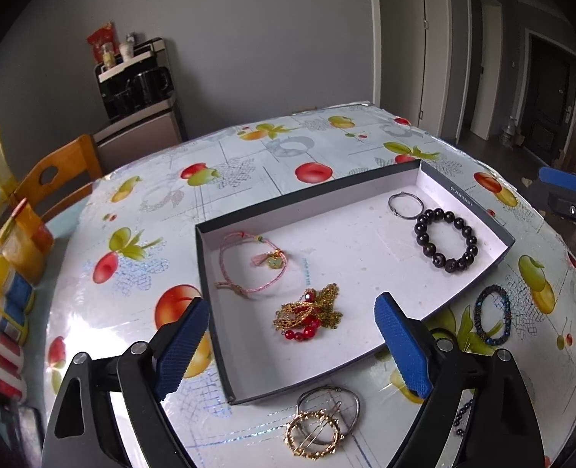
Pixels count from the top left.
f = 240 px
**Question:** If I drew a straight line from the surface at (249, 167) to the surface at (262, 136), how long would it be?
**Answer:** 0.125 metres.

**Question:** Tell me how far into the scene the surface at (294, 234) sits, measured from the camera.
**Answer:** 0.250 metres.

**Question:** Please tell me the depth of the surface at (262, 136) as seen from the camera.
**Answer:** 0.456 metres.

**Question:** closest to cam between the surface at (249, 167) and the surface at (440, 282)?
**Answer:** The surface at (440, 282).

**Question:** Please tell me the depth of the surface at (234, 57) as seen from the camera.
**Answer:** 0.986 metres.

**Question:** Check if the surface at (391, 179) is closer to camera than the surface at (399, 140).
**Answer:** Yes.

